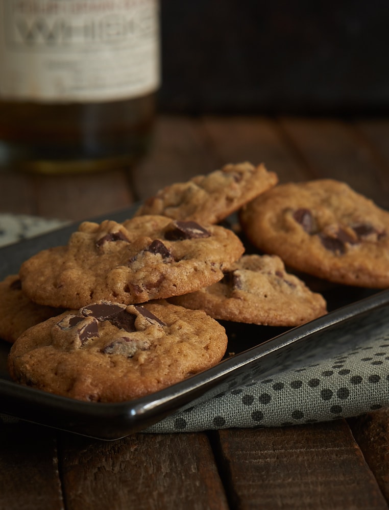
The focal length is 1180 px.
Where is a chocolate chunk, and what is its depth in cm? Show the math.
Position in the image: (126, 347)
Endpoints: (101, 349), (149, 344)
Apparent size = √((149 − 101)² + (349 − 344)²) = 48 px
Actual size ≈ 1.5 cm
Depth = focal length × actual size ÷ apparent size = 1180 × 1.5 ÷ 48 = 36.9 cm
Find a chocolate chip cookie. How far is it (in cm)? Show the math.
Position in the image: (129, 262)
Endpoints: (21, 278), (241, 244)
Apparent size = √((241 − 21)² + (278 − 244)²) = 223 px
Actual size ≈ 7.6 cm
Depth = focal length × actual size ÷ apparent size = 1180 × 7.6 ÷ 223 = 40.2 cm
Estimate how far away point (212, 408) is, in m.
0.386
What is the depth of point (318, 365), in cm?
41.0
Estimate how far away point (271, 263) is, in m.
0.426
